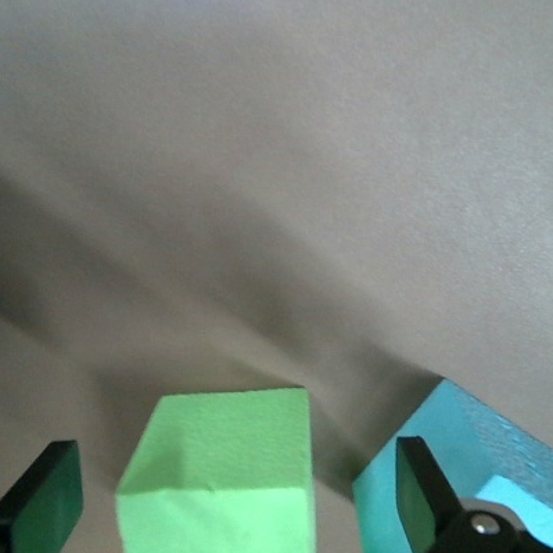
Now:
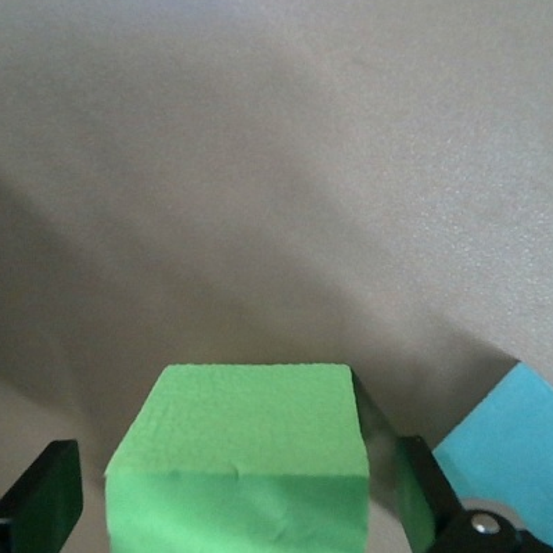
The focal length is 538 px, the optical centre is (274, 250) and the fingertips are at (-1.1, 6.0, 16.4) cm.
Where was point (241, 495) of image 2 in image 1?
[215, 507]
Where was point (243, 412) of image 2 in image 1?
[219, 437]
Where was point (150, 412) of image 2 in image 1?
[148, 441]
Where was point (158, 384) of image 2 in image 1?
[155, 414]
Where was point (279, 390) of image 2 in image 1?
[248, 415]
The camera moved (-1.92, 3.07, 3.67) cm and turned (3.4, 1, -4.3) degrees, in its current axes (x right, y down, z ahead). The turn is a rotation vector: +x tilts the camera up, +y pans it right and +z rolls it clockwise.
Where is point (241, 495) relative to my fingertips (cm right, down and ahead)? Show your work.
In image 1: (215, 507)
Lens distortion: small
Without the rotation = (215, 507) rotated by (-3.4, -1, 4.3) degrees = (183, 542)
Disparity in x = 183 - 241 = -58 px
Pixels from centre = 183 - 274 = -91 px
Depth = (focal length * move right - pixels from centre * move ahead) / disparity = (538 * (-1.92) - (-91) * 3.67) / (-58) = (-1032.96 - (-333.97)) / (-58) = -698.99 / (-58) = 12.1 cm
Right of the camera = (x - centre x) * depth / focal length = (241 - 274) * 12.1 / 538 = -0.7 cm
Down from the camera = (y - centre y) * depth / focal length = (495 - 250) * 12.1 / 538 = 5.5 cm
Offset = (right, down, depth) - fingertips = (-0.7, 5.5, 12.1) - (-1.1, 6.0, 16.4) = (0.4, -0.5, -4.3) cm
Between the fingers? maybe
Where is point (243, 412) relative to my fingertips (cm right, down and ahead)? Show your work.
In image 1: (219, 437)
Lens distortion: small
Without the rotation = (219, 437) rotated by (-3.4, -1, 4.3) degrees = (193, 469)
Disparity in y = 469 - 412 = 57 px
Pixels from centre = 469 - 250 = 219 px
Depth = (focal length * move down - pixels from centre * move ahead) / disparity = (538 * 3.07 - 219 * 3.67) / 57 = (1651.66 - 803.73) / 57 = 847.93 / 57 = 14.9 cm
Right of the camera = (x - centre x) * depth / focal length = (243 - 274) * 14.9 / 538 = -0.9 cm
Down from the camera = (y - centre y) * depth / focal length = (412 - 250) * 14.9 / 538 = 4.5 cm
Offset = (right, down, depth) - fingertips = (-0.9, 4.5, 14.9) - (-1.1, 6.0, 16.4) = (0.2, -1.5, -1.5) cm
Between the fingers? maybe
